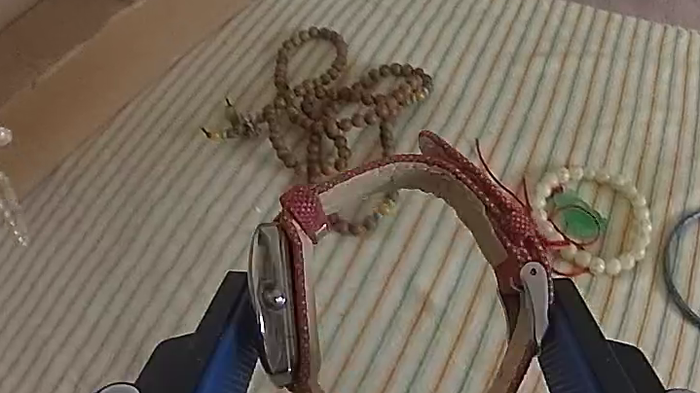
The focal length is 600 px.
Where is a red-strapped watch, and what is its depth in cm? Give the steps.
Position in the image: (493, 214)
Edges: (280, 204), (521, 379)
Apparent size = √((521 − 280)² + (379 − 204)²) = 298 px
Physical size ≈ 5.6 cm
Distance = focal length × physical size / apparent size = 600 × 5.6 / 298 = 11.3 cm
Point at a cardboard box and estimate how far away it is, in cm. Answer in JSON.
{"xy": [71, 12], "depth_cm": 38.7}
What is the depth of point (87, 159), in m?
0.307
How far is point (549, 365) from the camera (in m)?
0.103
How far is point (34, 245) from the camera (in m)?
0.272
